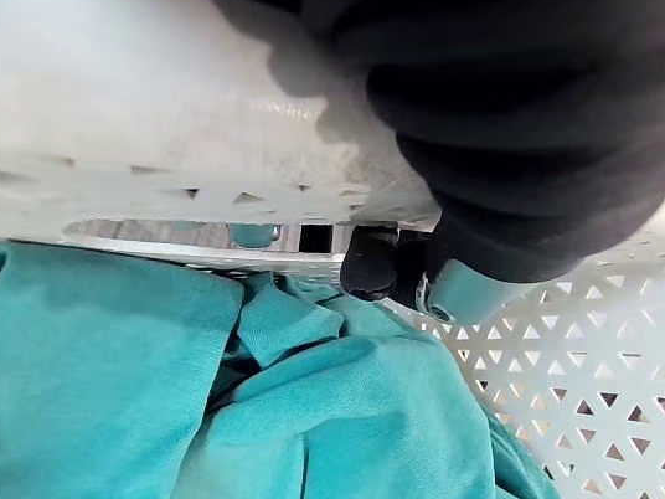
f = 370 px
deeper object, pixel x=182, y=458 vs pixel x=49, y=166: pixel x=182, y=458
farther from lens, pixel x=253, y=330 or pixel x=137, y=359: pixel x=253, y=330
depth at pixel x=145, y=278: 12.2 cm
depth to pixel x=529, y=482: 14.8 cm
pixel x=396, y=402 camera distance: 13.0 cm
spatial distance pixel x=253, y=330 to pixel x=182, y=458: 4.4 cm
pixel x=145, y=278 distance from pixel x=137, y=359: 2.5 cm
